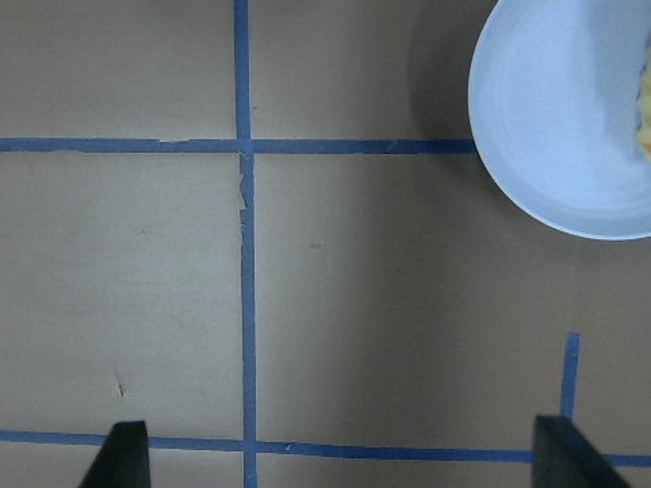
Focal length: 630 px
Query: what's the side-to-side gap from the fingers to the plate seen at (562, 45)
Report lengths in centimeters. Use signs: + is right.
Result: +17.0
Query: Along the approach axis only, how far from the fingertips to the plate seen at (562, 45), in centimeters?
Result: 28.1
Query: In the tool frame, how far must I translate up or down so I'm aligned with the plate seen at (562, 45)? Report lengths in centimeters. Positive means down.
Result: -13.6
